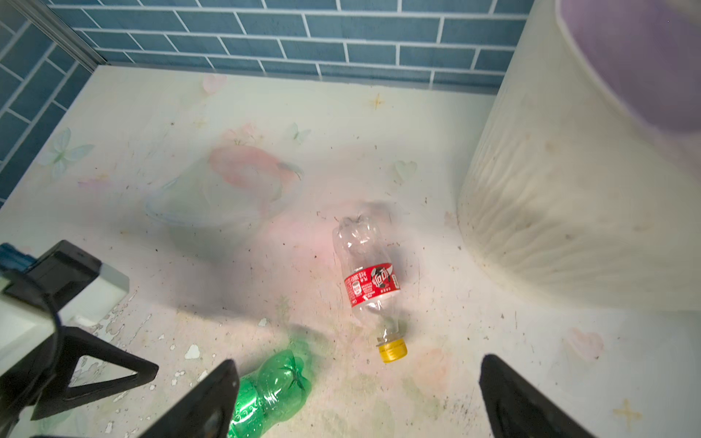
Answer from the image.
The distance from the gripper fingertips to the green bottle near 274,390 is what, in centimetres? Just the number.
21.0

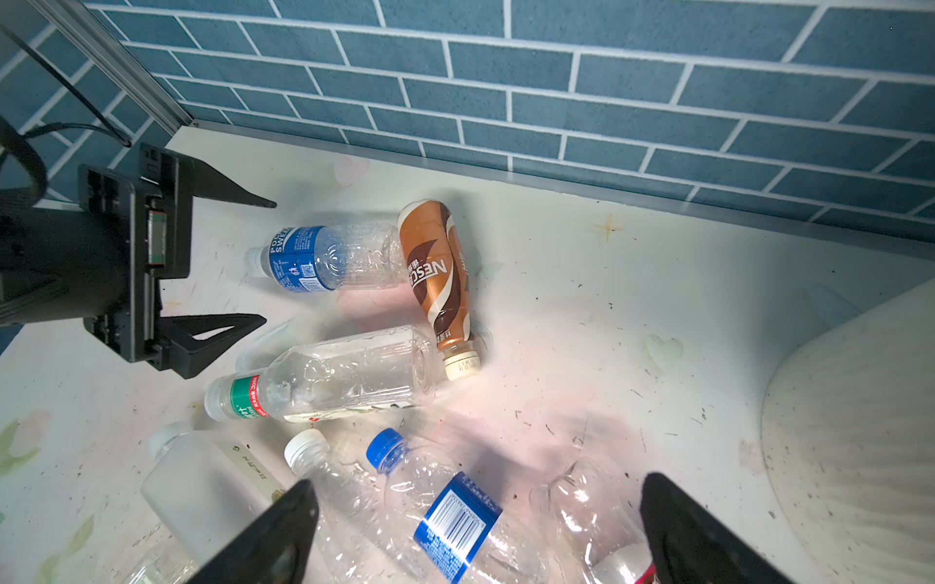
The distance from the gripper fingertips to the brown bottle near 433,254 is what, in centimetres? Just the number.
23.8

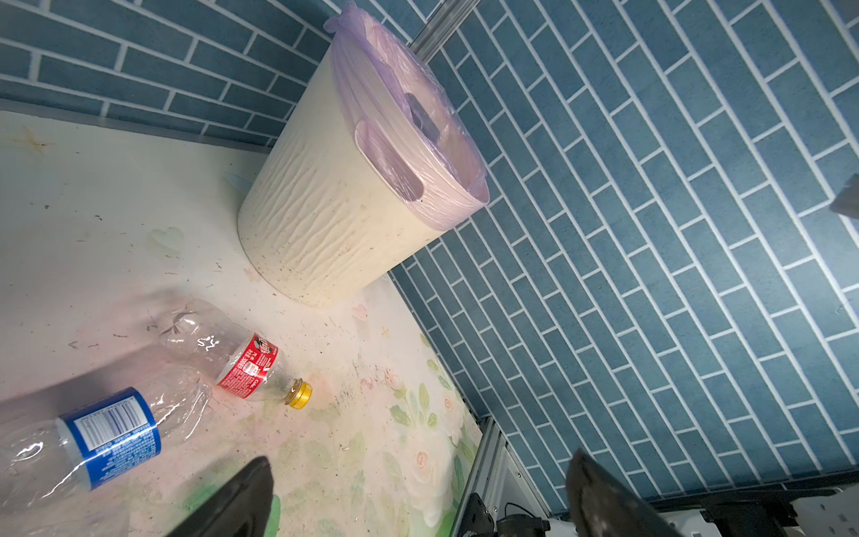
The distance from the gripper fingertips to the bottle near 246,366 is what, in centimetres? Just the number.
28.4

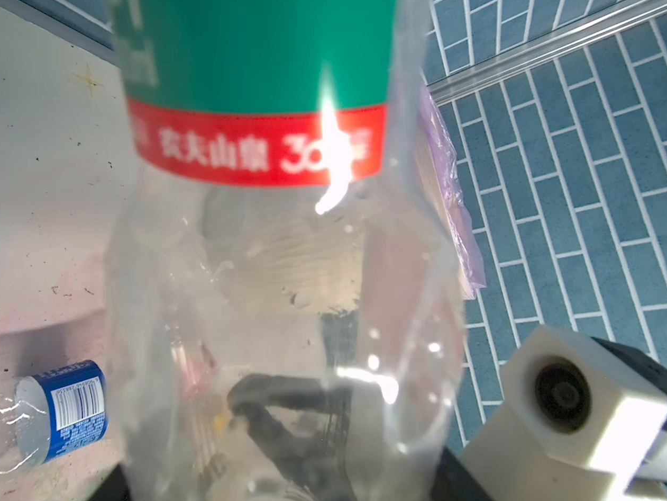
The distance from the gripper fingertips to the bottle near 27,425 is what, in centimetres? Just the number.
22.3

